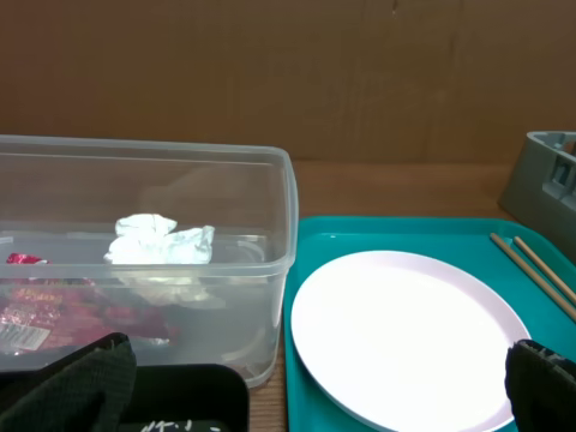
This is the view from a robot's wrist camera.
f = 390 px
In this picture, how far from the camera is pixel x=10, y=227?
About 403 millimeters.
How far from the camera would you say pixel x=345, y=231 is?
I'd say 436 millimeters.
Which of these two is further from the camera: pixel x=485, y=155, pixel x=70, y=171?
It's pixel x=485, y=155.
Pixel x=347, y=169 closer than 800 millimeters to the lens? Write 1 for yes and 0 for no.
1
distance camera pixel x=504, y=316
The camera is 309 millimeters from pixel x=504, y=316.
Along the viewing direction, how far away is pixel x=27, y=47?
It's roughly 529 millimeters from the lens.
